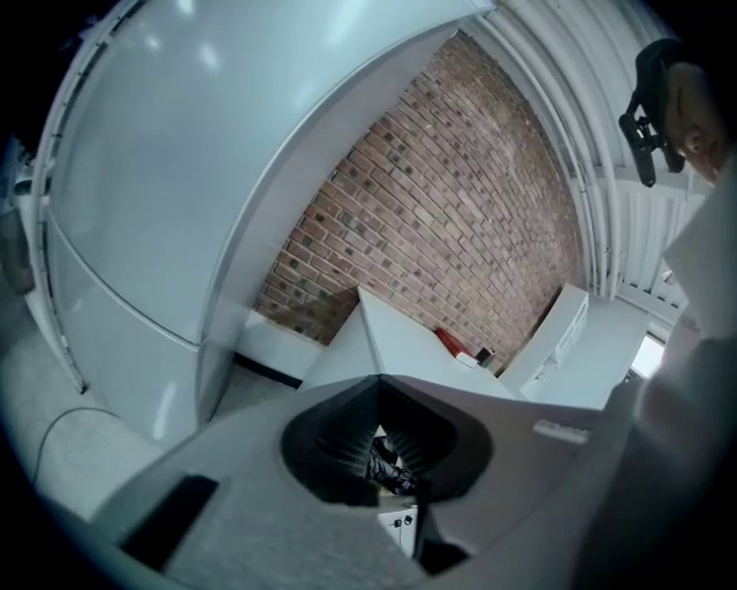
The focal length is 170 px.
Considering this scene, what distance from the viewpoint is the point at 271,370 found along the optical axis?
848mm

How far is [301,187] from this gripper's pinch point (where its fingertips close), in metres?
0.37

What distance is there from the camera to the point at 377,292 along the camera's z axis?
87.6cm

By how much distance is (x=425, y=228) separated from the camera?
2.644ft

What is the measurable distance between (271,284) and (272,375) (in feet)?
1.76

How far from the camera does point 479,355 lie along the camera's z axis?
111.3 cm

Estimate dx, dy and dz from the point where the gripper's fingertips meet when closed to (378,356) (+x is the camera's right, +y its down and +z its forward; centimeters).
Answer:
(0.1, 9.6, 28.3)

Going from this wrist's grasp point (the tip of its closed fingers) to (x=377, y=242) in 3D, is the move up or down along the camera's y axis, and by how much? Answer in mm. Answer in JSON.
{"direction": "up", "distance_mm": 288}

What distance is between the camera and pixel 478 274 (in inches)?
38.73

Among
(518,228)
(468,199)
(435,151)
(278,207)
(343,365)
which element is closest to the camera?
(278,207)

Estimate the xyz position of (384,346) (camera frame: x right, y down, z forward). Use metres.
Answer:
(0.025, 0.142, 0.451)

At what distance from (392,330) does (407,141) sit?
825 millimetres

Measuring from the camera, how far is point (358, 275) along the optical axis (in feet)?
2.70

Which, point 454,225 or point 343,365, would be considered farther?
point 454,225

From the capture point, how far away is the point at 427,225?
801mm

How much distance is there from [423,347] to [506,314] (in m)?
1.01

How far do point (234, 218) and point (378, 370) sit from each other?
1.223 feet

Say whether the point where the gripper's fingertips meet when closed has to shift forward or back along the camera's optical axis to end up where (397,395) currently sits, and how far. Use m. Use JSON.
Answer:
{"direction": "back", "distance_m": 0.024}

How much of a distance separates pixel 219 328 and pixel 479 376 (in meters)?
1.11

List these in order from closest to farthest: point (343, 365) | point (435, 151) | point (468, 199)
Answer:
point (343, 365) → point (435, 151) → point (468, 199)

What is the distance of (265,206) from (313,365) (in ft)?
2.89

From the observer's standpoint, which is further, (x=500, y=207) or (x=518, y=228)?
(x=518, y=228)

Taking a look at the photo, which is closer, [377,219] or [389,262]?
[377,219]

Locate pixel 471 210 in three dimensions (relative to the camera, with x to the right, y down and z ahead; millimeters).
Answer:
(524, -450, 818)

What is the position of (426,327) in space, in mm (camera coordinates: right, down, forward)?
(322, 215, 1040)

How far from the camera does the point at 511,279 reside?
42.28 inches

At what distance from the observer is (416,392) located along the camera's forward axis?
0.08 metres
